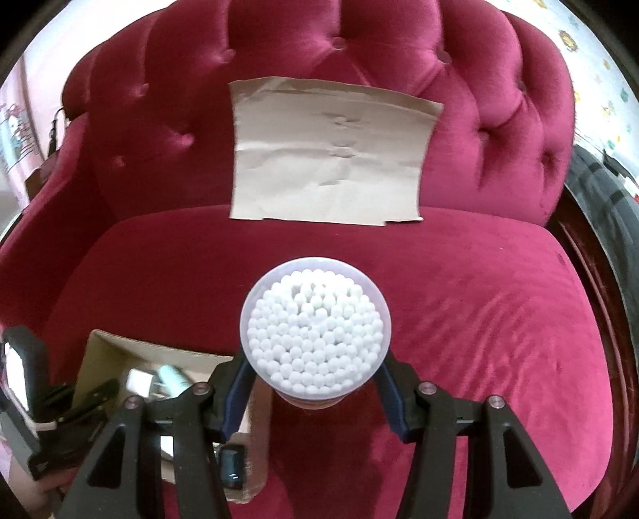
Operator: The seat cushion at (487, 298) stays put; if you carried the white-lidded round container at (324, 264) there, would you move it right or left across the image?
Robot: Right.
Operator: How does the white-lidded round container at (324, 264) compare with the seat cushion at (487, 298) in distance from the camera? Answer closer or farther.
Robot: Closer.
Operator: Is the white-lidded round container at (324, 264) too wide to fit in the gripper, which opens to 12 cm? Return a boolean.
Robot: False
